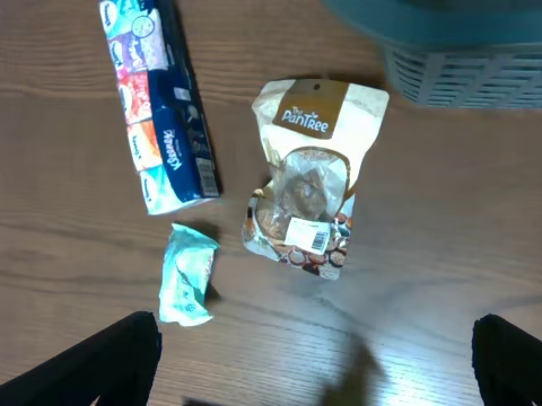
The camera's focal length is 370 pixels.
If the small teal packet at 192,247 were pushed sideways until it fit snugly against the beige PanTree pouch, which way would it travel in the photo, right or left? Right
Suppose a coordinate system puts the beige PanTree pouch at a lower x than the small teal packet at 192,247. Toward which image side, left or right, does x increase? Left
